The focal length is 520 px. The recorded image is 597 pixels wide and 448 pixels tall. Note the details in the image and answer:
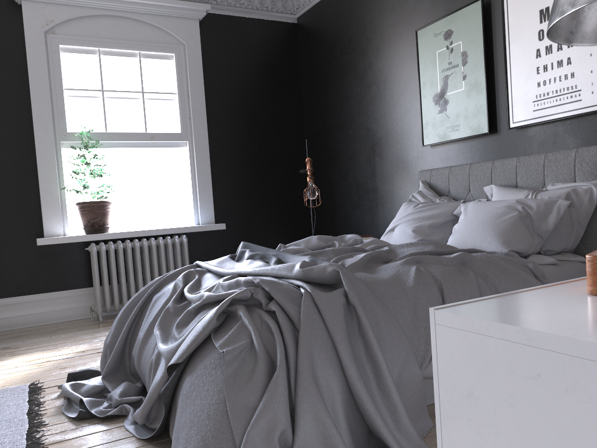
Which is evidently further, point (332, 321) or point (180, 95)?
point (180, 95)

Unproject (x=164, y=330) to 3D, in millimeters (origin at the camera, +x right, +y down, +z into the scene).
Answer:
(-684, 491, 2644)

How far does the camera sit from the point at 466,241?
3.45 metres

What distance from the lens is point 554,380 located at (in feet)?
1.80

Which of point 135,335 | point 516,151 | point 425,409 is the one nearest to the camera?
point 425,409

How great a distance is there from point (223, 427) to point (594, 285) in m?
1.47

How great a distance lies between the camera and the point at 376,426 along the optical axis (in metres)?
1.96

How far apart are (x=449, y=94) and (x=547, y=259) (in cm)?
194

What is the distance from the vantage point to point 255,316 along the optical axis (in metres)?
2.20

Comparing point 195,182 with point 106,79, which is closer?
point 106,79

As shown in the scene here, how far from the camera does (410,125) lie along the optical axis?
16.6 ft

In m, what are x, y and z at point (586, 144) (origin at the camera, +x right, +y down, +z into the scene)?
(1.96, -0.61, 3.51)

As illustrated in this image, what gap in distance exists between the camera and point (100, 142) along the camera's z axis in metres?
5.65

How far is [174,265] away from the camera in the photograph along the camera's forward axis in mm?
5907

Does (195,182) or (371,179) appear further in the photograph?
(195,182)

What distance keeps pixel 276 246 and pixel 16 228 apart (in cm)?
298

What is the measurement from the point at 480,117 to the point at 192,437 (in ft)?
11.3

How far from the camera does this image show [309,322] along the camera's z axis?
6.92 feet

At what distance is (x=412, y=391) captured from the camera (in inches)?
89.2

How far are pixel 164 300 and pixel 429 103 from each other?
10.1ft

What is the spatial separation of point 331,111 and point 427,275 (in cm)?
399

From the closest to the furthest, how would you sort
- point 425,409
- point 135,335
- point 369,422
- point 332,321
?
point 369,422 < point 332,321 < point 425,409 < point 135,335

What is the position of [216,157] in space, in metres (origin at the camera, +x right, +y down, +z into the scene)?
(-1.01, -0.94, 6.32)
